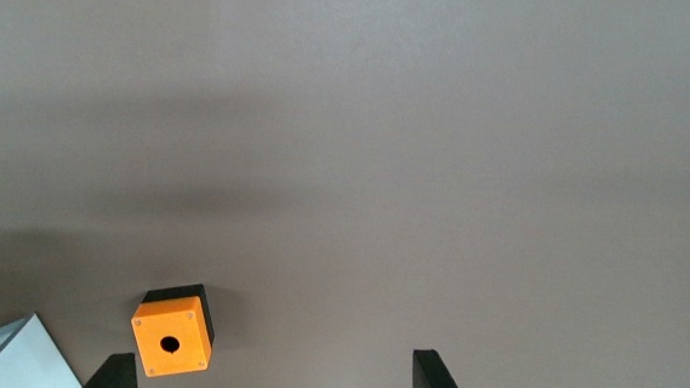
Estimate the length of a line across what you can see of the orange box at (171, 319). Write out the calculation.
True size: about 9.8 cm
Endpoints: (167, 288), (178, 372)
Size in the image = sqrt((178 - 167)^2 + (372 - 288)^2) = 85 px
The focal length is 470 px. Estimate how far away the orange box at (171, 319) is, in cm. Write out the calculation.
Distance = focal length * true size / size in the image = 470 * 9.8 / 85 = 54.2 cm
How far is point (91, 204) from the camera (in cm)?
54.2
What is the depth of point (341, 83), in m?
0.514
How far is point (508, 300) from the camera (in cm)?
59.7
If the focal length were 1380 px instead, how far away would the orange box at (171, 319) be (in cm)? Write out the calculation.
Distance = focal length * true size / size in the image = 1380 * 9.8 / 85 = 159.1 cm
